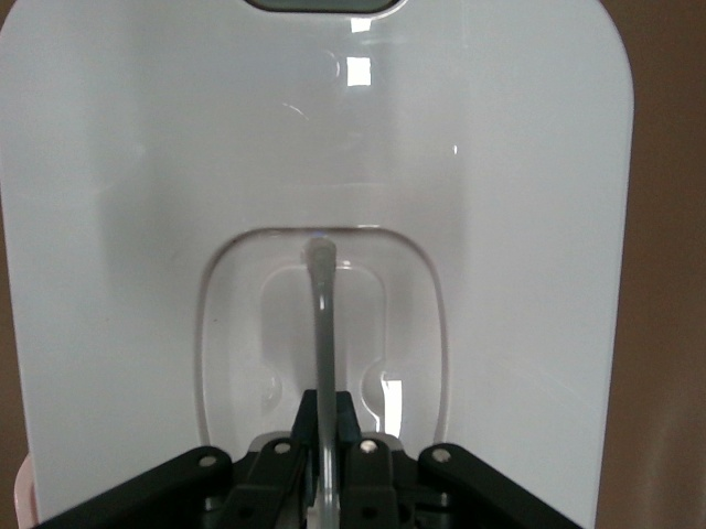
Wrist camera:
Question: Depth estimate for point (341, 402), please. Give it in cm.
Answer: Looks like 14.8 centimeters.

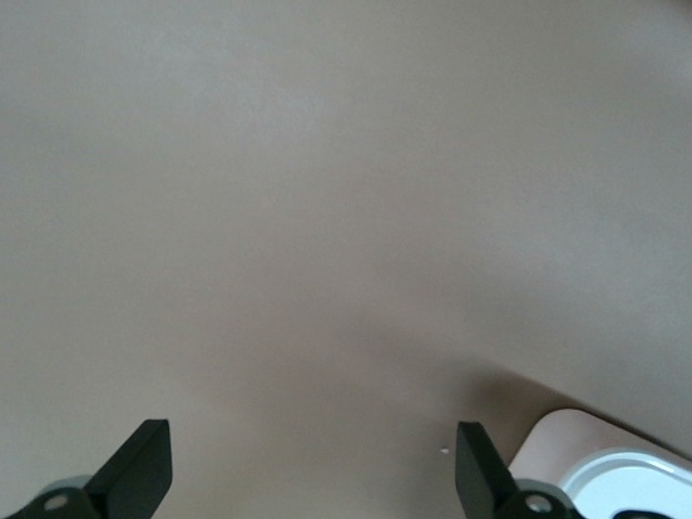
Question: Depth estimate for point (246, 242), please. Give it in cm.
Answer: Looks like 55.8 centimeters.

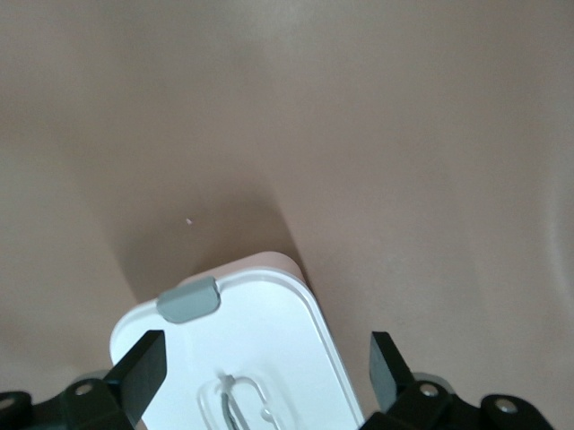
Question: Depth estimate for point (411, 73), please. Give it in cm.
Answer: Looks like 43.5 centimeters.

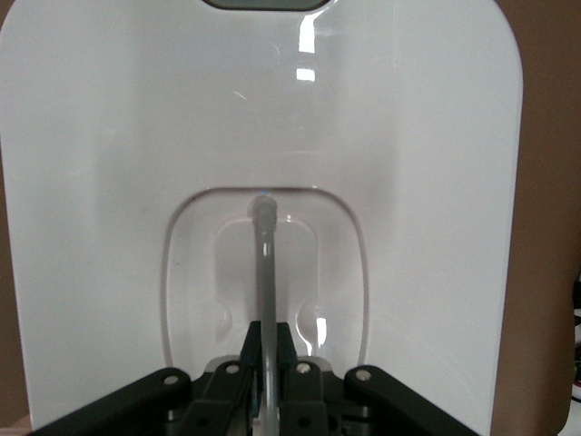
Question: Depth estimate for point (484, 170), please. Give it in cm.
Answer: Looks like 15.5 centimeters.

